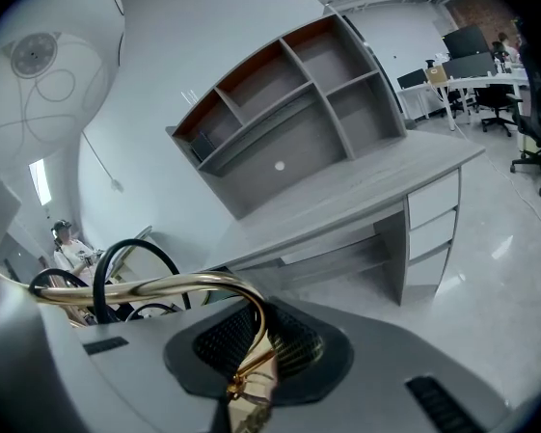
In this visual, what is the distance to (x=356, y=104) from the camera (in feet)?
1.611

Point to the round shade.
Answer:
[40,87]

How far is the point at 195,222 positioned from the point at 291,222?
876 mm

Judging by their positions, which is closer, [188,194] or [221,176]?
[221,176]

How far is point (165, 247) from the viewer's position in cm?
126.9

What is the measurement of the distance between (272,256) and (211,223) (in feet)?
2.392

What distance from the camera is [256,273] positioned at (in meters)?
0.638

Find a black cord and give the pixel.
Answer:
[100, 287]

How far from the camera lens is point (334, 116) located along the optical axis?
1.454 feet

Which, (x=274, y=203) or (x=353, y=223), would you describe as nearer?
(x=353, y=223)

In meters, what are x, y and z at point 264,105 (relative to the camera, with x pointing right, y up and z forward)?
(-0.018, 0.485, 0.557)

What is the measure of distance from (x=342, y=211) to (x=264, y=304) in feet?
0.952

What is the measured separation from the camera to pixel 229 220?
0.957m

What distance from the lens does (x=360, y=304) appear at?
2.177ft

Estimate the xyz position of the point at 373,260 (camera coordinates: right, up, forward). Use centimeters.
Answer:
(47.2, -19.4, 57.4)

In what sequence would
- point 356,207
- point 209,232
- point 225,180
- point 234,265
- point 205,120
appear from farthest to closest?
point 209,232
point 225,180
point 205,120
point 234,265
point 356,207

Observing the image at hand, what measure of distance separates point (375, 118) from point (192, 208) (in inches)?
46.14

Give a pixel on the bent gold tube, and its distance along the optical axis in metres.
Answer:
(180, 287), 0.075 metres

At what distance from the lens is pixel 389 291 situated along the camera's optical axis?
61.3cm

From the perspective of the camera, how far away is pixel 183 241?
1.163 metres
